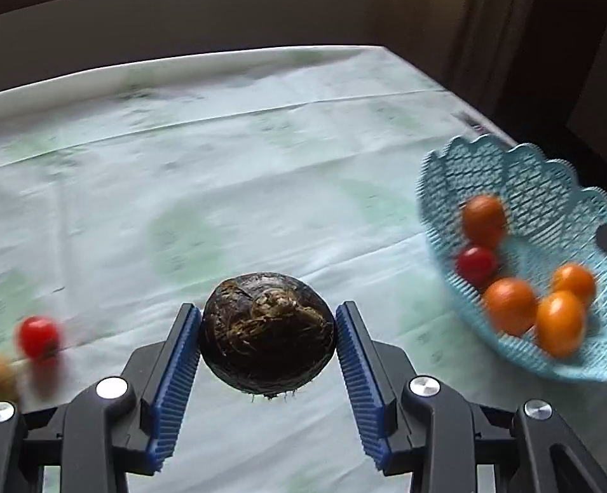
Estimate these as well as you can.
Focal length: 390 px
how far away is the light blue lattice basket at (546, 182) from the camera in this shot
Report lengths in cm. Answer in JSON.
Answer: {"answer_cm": 29.0}
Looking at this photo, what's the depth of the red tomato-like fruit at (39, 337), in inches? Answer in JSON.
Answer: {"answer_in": 6.3}
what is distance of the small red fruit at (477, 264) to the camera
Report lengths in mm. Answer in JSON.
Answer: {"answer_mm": 238}
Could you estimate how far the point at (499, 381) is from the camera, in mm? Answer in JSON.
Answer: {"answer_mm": 209}
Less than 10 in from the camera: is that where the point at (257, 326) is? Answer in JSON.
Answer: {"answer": true}
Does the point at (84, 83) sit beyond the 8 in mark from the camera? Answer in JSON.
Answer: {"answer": true}
